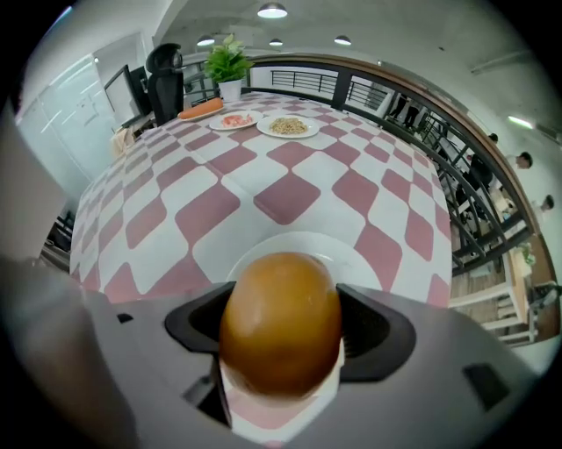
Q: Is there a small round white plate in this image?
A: Yes.
